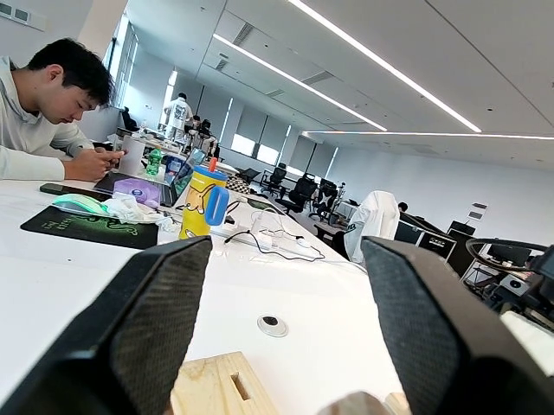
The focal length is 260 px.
please estimate depth for the small round black-and-white disc near [270, 325]
Around 0.467m

Which one is less deep in the scene, the spot at [131, 228] or the spot at [31, 23]?
The spot at [131, 228]

depth of the spot at [194, 363]
Around 0.312m

Which is nearest the camera out of the spot at [278, 311] and the spot at [225, 332]?
The spot at [225, 332]

Give me the range from the camera to the spot at [221, 272].
Around 0.607m

The spot at [274, 245] closer than 0.6m to the lens? Answer yes or no.
No

